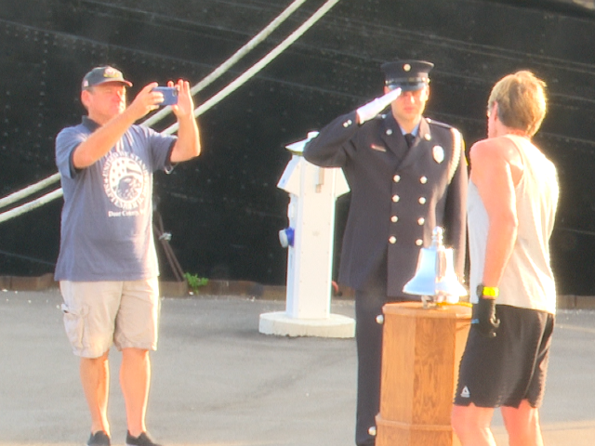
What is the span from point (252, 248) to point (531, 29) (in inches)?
104

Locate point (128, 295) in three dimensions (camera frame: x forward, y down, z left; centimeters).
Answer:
(1034, 28, 65)

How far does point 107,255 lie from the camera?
33.5 feet

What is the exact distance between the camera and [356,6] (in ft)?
59.0

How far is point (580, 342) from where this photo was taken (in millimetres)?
16314

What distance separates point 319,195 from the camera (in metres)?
16.1

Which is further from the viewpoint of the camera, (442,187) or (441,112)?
(441,112)

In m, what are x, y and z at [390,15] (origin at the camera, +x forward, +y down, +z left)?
(17.86, -1.38, -0.62)

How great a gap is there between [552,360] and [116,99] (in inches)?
211

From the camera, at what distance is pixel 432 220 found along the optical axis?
9686mm

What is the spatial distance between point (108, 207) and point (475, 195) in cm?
272

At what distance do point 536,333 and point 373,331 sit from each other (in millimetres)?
2051

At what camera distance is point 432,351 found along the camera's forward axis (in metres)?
8.06

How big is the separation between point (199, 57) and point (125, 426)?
7.12 meters

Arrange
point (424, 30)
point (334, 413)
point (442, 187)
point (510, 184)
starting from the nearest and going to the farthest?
point (510, 184), point (442, 187), point (334, 413), point (424, 30)

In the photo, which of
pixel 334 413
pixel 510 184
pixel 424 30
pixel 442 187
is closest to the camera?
pixel 510 184

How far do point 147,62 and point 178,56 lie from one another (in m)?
0.22

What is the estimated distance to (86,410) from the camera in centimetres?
1177

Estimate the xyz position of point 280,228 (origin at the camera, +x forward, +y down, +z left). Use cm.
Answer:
(1888, 4, 12)

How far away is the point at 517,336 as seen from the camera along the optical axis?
7526 millimetres

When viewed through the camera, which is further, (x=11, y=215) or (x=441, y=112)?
(x=441, y=112)

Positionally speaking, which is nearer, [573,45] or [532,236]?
[532,236]

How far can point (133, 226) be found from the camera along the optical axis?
10.3 m
